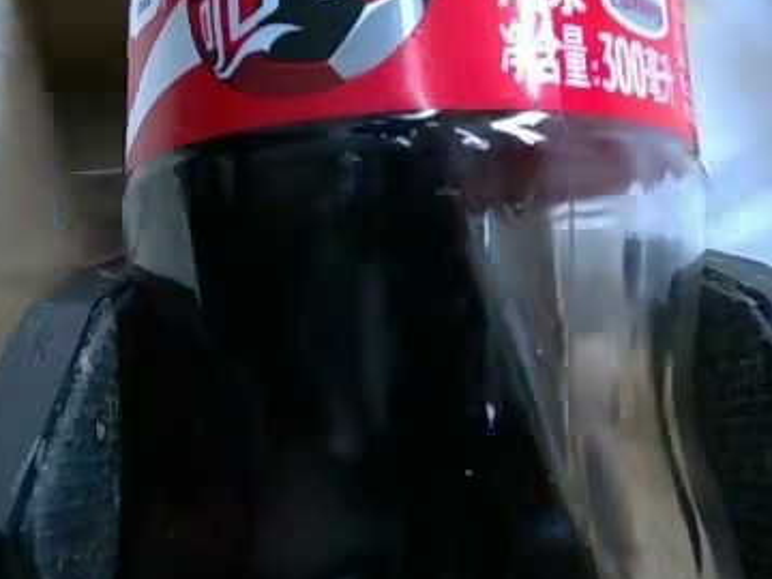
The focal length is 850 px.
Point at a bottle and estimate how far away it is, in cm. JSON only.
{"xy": [417, 483], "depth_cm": 6.8}
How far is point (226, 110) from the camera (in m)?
0.077
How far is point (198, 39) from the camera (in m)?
0.081
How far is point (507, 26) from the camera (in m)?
0.074
